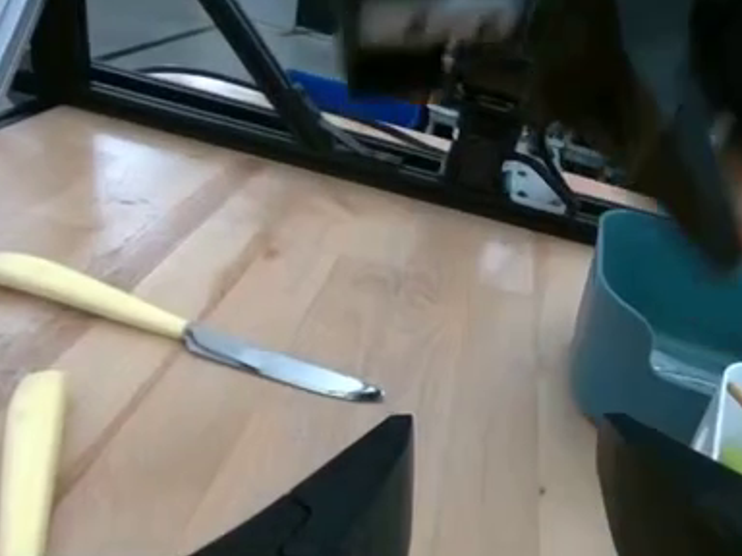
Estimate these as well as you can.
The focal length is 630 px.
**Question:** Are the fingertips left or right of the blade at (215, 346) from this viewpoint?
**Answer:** right

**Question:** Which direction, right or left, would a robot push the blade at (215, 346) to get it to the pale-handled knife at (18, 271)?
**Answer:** left

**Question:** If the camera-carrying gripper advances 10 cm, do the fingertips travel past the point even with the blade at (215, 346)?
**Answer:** no

